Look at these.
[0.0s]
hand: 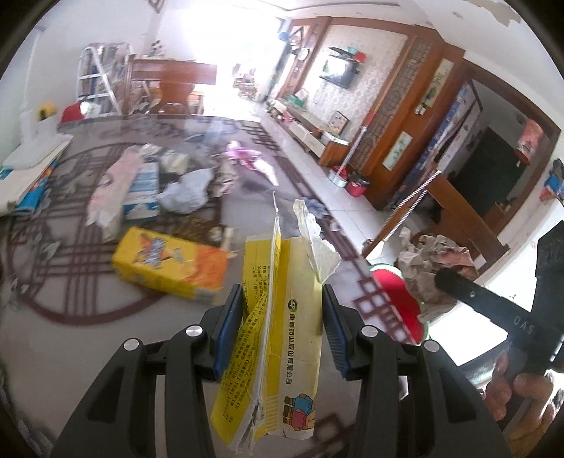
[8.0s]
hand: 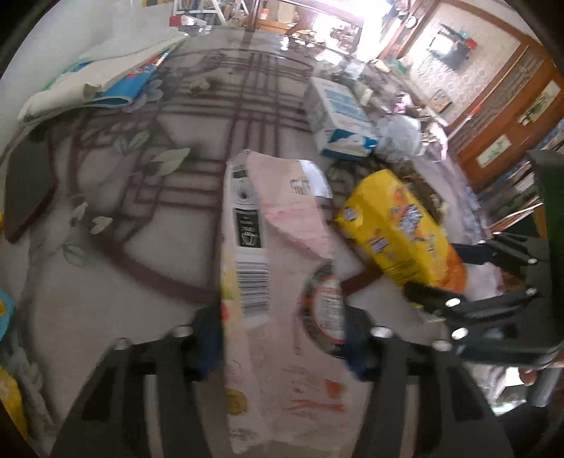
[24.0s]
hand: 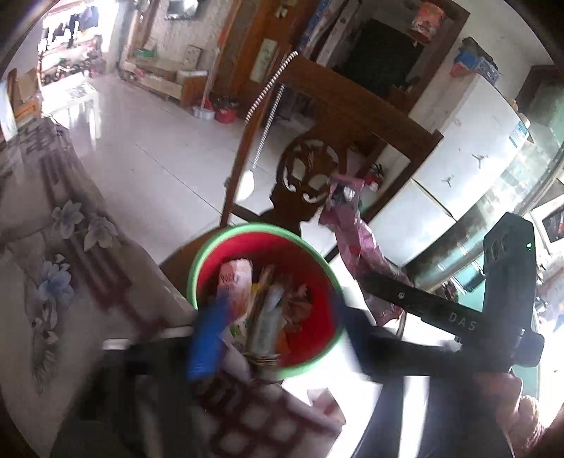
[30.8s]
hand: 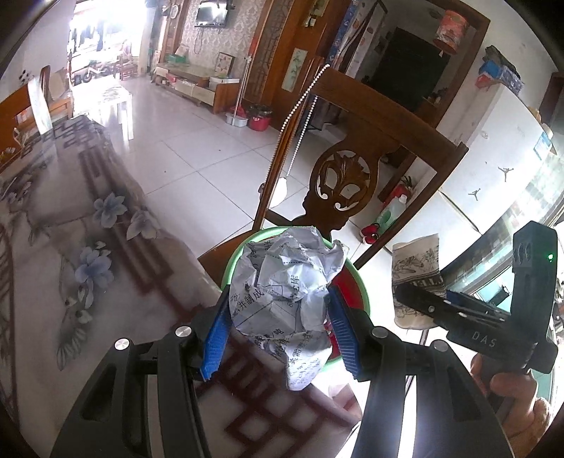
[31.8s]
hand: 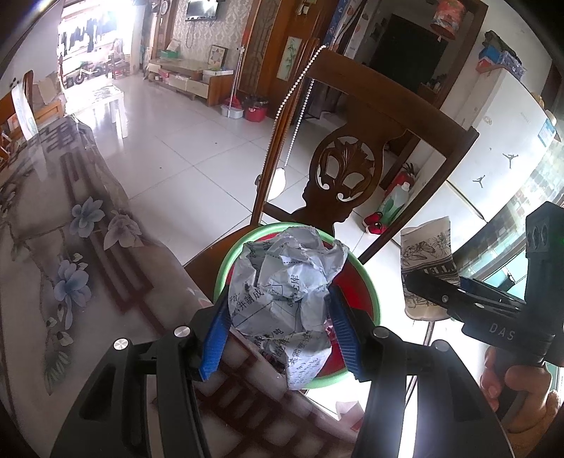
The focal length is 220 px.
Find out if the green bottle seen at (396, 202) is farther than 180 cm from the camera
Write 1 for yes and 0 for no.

0

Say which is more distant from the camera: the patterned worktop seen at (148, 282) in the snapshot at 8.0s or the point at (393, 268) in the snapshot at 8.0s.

the point at (393, 268) in the snapshot at 8.0s

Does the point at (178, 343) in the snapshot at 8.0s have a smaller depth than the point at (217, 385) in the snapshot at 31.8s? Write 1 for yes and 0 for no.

1

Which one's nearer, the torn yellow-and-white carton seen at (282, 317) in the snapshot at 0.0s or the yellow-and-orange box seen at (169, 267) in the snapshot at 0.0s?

the torn yellow-and-white carton

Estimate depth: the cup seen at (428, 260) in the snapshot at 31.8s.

approx. 13.4 cm

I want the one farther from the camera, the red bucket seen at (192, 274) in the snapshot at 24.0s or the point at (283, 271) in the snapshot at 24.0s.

the point at (283, 271) in the snapshot at 24.0s

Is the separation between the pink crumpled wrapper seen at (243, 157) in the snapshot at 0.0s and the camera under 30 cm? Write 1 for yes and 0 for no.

0

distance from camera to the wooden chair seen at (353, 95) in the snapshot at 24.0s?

approx. 36.9 cm

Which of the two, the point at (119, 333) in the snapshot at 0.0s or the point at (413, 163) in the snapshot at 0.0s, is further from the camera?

the point at (413, 163) in the snapshot at 0.0s

